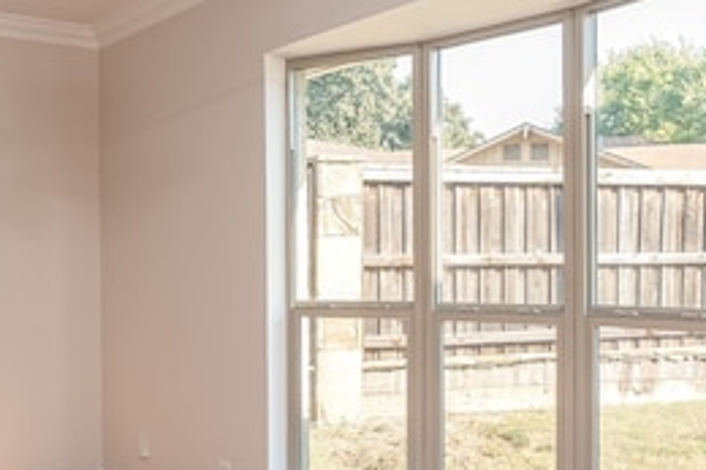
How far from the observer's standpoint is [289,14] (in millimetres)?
3904

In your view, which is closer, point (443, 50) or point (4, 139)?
point (443, 50)

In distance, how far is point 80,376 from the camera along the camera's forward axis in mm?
5037

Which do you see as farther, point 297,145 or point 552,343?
point 297,145

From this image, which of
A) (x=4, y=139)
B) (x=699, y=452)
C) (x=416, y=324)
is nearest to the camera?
(x=699, y=452)

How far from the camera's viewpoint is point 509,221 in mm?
3646

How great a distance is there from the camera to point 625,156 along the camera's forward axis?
10.9 ft

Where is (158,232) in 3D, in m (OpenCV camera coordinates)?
(-1.03, -0.01, 4.67)

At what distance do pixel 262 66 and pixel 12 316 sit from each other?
6.68 feet

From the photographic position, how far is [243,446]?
4.13 meters

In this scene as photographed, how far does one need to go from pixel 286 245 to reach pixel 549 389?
4.28 ft

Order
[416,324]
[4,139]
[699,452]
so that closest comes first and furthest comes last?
[699,452] < [416,324] < [4,139]

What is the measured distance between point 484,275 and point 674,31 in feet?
3.61

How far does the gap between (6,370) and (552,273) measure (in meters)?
2.98

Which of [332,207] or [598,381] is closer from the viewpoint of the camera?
[598,381]

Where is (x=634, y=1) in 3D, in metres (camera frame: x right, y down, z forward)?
(0.94, -0.79, 3.32)

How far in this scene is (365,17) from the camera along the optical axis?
357 centimetres

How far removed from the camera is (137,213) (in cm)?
483

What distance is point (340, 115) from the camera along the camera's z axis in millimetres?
4091

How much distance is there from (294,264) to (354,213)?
1.18 ft

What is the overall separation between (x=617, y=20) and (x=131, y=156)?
262 centimetres

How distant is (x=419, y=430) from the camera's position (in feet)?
12.6

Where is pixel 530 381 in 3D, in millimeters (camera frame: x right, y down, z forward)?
(668, 571, 3568)
